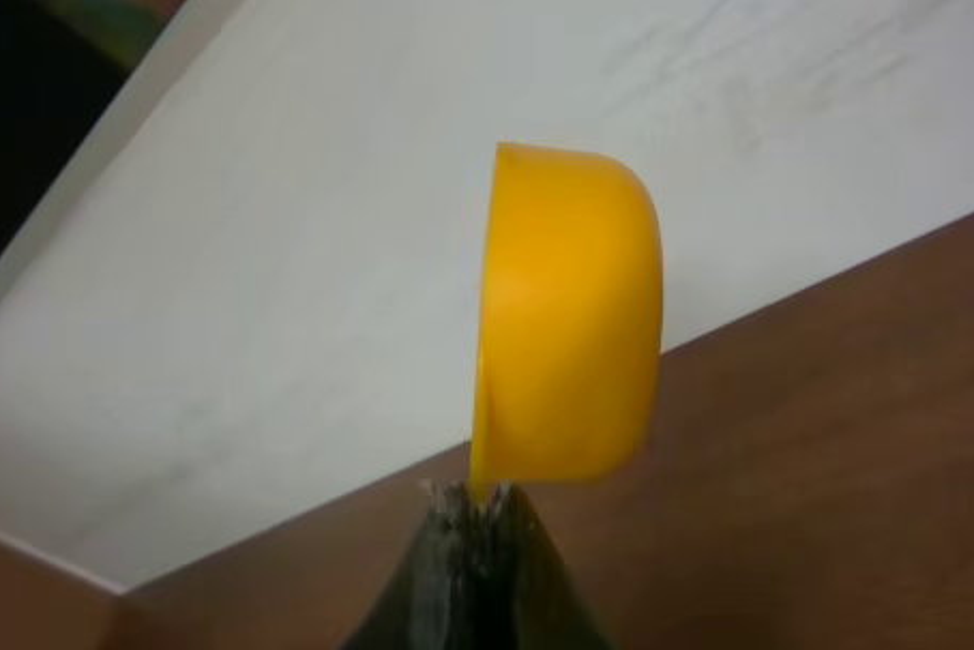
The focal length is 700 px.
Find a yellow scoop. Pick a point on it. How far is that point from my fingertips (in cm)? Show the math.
Where the fingertips would meet: pixel (488, 518), depth ≈ 9.5 cm
Yellow scoop: pixel (573, 252), depth ≈ 9.7 cm
Ahead = object depth - fingertip depth = 9.7 - 9.5 = 0.2 cm
Right of the fingertips ≈ 1.2 cm
Down from the fingertips ≈ -3.6 cm
Distance = √(ahead² + right² + down²) = √(0.2² + 1.2² + (-3.6)²) = 3.8 cm
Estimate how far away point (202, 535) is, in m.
0.826
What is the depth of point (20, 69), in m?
1.092
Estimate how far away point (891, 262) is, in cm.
42.1
